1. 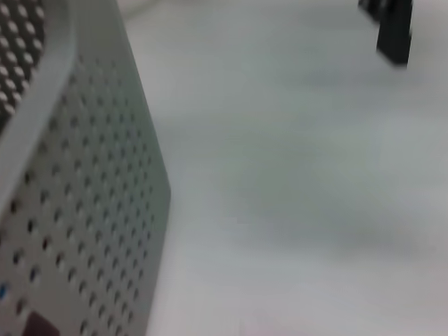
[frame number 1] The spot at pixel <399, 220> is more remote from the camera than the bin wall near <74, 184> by 108 mm.
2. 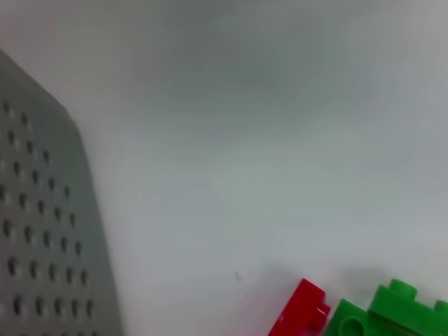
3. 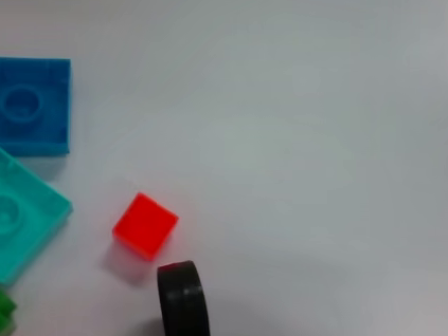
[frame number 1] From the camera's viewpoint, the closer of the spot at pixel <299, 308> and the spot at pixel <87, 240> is the spot at pixel <87, 240>.
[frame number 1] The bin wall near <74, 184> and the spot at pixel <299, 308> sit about 138 mm from each other.
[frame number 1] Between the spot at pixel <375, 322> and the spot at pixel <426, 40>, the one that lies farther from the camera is the spot at pixel <426, 40>.
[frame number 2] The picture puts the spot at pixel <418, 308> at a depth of 180 mm.
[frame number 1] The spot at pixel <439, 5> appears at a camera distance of 402 mm.
